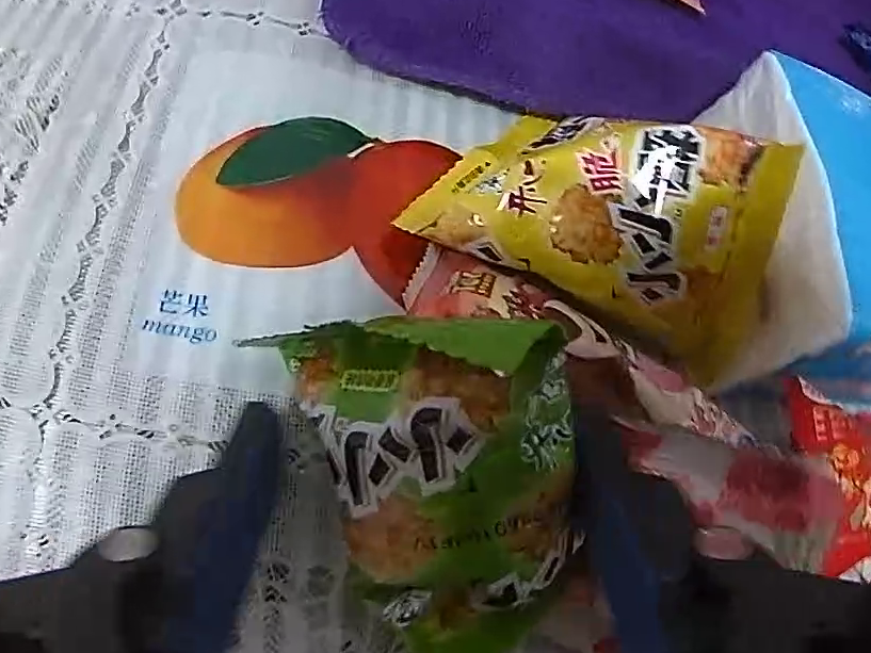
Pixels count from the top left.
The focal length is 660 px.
Width of the green snack pack at (442, 422) please. (in centimetres)
Answer: 4.0 cm
